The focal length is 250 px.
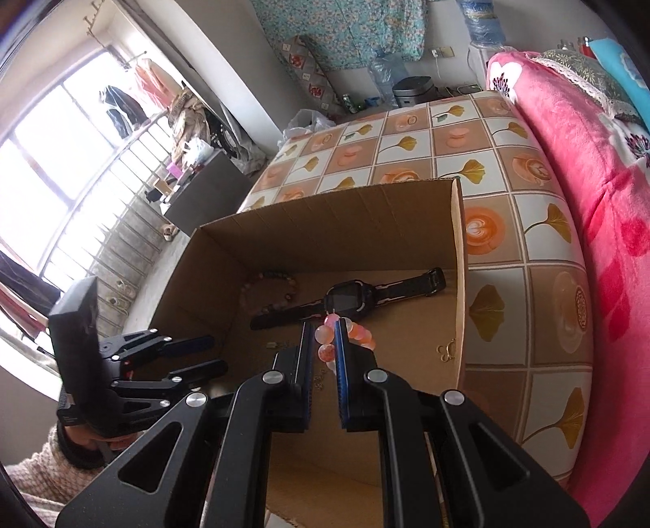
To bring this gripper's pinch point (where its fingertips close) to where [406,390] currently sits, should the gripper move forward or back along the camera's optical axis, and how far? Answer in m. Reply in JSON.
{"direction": "back", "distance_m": 0.060}

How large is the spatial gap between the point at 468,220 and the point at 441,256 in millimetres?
73

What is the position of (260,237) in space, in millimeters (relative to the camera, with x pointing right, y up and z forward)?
(-69, 36, 275)

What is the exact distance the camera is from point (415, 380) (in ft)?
0.607

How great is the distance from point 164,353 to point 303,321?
154 mm

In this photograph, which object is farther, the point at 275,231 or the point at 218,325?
the point at 218,325

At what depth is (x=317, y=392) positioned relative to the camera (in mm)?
221

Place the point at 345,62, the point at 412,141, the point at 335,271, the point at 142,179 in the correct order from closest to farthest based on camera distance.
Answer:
the point at 335,271 < the point at 412,141 < the point at 345,62 < the point at 142,179

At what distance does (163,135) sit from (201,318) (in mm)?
2721

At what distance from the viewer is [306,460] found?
7.25 inches

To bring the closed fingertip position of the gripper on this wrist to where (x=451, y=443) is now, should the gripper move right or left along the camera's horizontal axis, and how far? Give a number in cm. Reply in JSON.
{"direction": "right", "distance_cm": 3.3}

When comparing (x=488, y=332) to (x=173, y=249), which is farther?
(x=173, y=249)

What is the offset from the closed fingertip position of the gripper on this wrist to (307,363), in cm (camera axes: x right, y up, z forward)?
(-0.6, 0.1, -4.1)

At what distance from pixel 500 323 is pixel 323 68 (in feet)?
6.807

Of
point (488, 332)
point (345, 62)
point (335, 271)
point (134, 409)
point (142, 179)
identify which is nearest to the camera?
point (134, 409)

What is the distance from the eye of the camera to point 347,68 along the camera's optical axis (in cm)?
143.4

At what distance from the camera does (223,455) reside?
0.045 metres

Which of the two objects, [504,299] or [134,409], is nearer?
[134,409]

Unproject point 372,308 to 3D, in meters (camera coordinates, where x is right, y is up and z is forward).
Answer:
(0.049, -0.039, 0.238)

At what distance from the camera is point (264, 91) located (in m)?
1.388

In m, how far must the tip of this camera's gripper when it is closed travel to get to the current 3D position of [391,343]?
0.109

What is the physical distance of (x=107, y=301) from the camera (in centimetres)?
167.8

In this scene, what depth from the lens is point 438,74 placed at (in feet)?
4.016

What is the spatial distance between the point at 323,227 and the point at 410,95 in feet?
4.838

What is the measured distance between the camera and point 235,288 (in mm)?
338

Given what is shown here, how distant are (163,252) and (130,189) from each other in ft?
2.459

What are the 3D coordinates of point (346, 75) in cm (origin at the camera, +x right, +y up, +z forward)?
(18.6, 148.8, 149.2)
